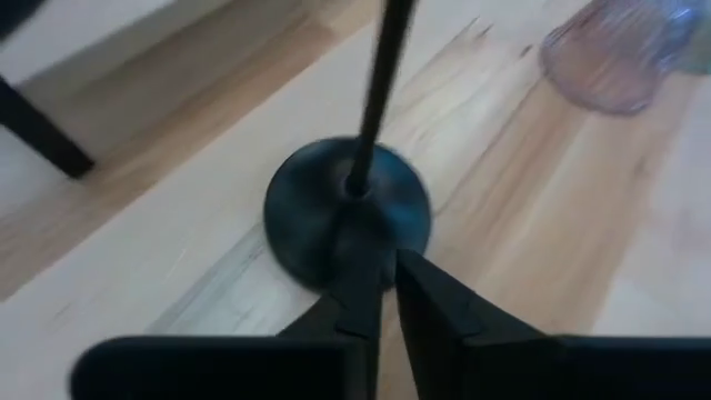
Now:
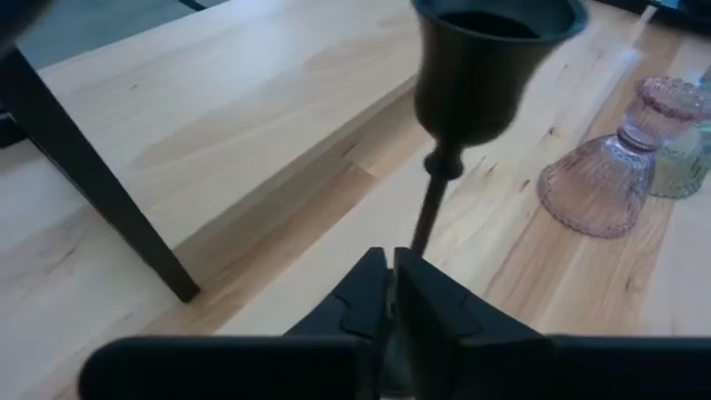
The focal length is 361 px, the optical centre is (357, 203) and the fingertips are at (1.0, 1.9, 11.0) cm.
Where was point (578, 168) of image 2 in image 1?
[593, 24]
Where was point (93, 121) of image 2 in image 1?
out of view
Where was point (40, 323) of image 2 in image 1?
out of view
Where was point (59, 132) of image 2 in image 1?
out of view
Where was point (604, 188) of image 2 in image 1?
[623, 52]
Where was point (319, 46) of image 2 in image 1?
out of view
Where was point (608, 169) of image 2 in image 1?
[631, 25]
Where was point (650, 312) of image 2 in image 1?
[659, 201]
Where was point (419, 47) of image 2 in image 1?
out of view
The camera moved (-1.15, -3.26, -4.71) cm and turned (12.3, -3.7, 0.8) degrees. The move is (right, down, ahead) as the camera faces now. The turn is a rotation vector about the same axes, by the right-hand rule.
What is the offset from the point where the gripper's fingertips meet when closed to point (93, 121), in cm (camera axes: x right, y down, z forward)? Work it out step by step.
In image 1: out of view, so can't triangulate
Depth ≈ 22.5 cm
Right of the camera ≈ -16.7 cm
Down from the camera ≈ -5.1 cm
From the fingertips = (right, down, depth) - fingertips = (-16.7, -5.1, 22.5) - (1.0, 1.9, 11.0) = (-17.7, -7.0, 11.5) cm
Is that point where the fingertips would close? no
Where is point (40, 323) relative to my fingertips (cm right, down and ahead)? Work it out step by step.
In image 1: out of view, so can't triangulate
Depth ≈ 19.2 cm
Right of the camera ≈ -17.1 cm
Down from the camera ≈ 6.5 cm
From the fingertips = (right, down, depth) - fingertips = (-17.1, 6.5, 19.2) - (1.0, 1.9, 11.0) = (-18.1, 4.6, 8.2) cm
Is that point where the fingertips would close? no
